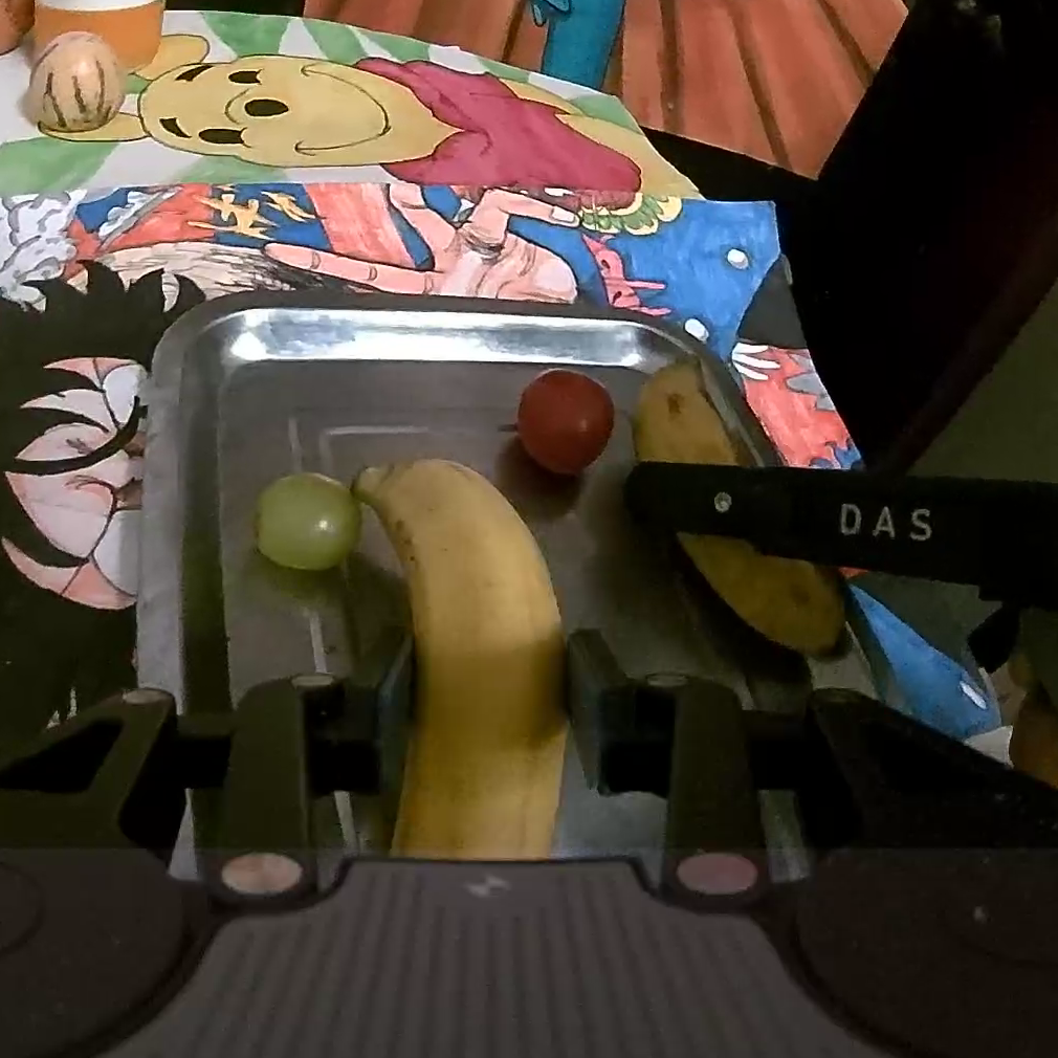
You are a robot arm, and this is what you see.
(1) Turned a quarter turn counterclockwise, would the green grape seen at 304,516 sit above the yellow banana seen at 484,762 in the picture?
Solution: no
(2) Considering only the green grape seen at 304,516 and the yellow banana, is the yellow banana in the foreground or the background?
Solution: the foreground
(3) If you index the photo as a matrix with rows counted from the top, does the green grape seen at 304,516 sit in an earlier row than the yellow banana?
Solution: yes
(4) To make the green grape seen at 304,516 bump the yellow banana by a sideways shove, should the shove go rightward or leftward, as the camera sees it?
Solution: rightward
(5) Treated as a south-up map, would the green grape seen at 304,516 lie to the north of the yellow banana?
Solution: no
